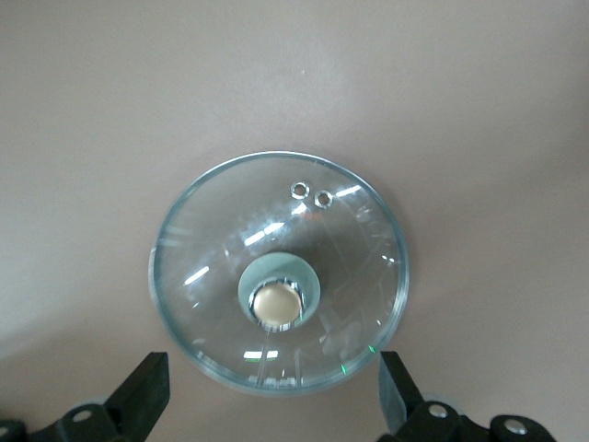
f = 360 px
Which way should I jog the tool to line it up with the lid at 212,276, left or right? Answer in a sentence.
I'm going with left.
What advance is still needed to bring the fingertips level with the lid at 212,276? Tell me briefly.
0.168 meters more.
